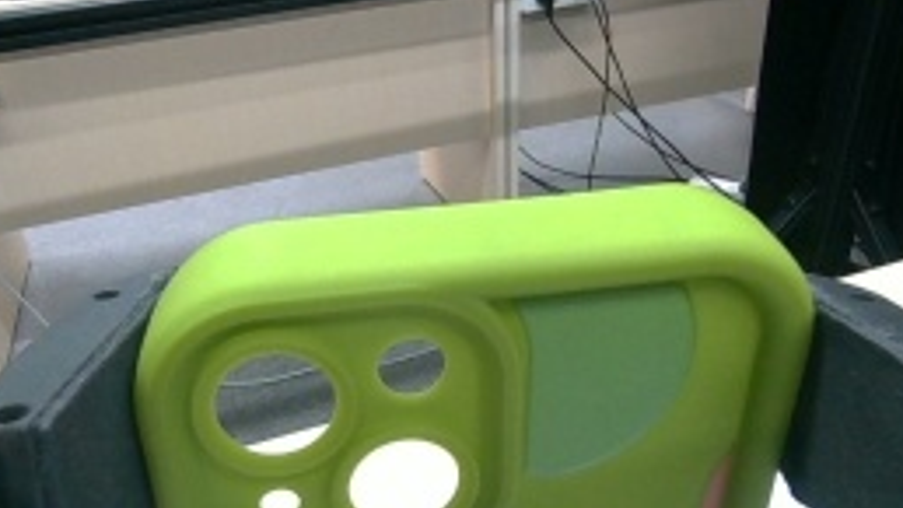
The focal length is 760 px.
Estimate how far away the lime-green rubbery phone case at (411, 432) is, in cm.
8.8
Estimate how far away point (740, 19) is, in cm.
172.9
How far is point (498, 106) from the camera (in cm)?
167.2
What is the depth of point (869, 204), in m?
1.377
